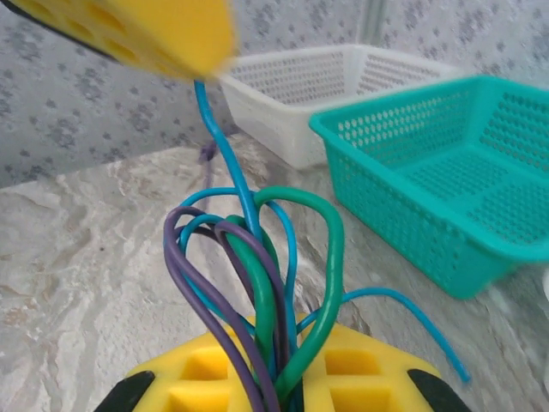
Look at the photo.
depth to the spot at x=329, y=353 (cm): 7.2
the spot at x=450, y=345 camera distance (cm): 27.6
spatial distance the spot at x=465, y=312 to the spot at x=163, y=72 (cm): 31.8
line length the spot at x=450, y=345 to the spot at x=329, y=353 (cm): 25.8
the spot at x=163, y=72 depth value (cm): 9.7
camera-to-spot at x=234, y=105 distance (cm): 52.5
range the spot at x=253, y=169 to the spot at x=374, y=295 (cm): 25.3
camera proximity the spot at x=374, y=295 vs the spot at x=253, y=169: spot at x=374, y=295
